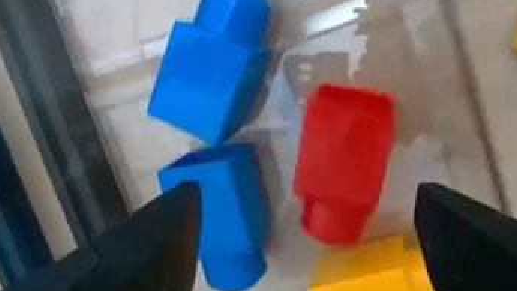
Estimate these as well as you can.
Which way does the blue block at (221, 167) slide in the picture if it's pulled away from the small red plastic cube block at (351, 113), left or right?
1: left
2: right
1
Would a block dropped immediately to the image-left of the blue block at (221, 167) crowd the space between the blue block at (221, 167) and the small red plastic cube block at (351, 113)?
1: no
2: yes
1
